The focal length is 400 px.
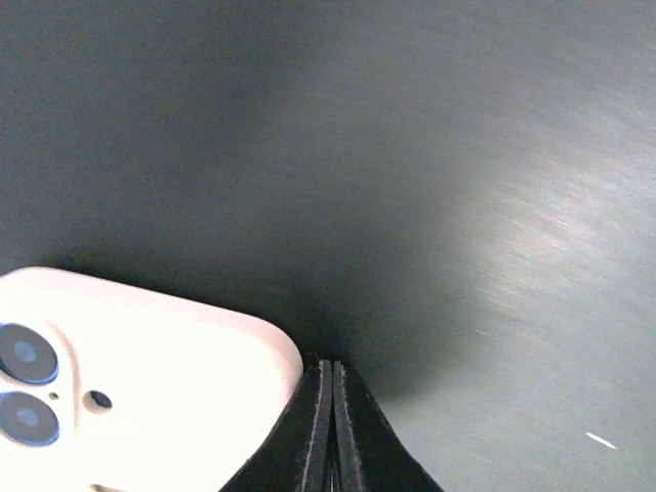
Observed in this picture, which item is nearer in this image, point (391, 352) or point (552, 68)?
point (552, 68)

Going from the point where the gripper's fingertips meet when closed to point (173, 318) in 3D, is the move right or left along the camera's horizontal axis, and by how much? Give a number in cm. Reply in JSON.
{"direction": "left", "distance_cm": 3.3}

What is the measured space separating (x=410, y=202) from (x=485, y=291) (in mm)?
25

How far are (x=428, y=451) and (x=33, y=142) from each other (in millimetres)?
115

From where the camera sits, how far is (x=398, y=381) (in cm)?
9.4

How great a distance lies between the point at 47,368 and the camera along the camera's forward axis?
0.094 metres

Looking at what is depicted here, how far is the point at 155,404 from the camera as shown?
9.4cm

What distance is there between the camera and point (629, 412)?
0.092 m

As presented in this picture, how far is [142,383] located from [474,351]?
7.6cm

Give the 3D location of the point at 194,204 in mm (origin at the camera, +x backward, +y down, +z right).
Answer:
(-85, -9, -29)

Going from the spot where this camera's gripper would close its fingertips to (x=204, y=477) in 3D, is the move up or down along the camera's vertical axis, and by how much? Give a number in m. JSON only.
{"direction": "down", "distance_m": 0.025}

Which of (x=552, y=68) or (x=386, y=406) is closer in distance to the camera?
(x=552, y=68)

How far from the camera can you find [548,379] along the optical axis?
0.091 meters

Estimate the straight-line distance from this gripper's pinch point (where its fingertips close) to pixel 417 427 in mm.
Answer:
24

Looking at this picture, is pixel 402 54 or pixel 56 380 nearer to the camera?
pixel 402 54

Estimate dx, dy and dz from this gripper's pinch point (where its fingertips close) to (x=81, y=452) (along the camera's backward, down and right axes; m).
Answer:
(-0.007, 0.019, -0.064)

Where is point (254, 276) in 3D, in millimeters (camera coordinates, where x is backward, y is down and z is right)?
(-89, 6, -16)

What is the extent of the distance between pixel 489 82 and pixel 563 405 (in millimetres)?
74

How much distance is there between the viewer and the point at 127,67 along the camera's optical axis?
78 millimetres

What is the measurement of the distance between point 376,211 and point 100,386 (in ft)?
0.248

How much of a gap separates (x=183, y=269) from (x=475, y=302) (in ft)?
0.211

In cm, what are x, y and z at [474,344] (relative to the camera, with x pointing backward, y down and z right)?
(-9.0, 2.1, 3.2)

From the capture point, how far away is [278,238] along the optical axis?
0.283 feet

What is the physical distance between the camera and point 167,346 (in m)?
0.087

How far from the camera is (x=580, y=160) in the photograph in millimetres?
76
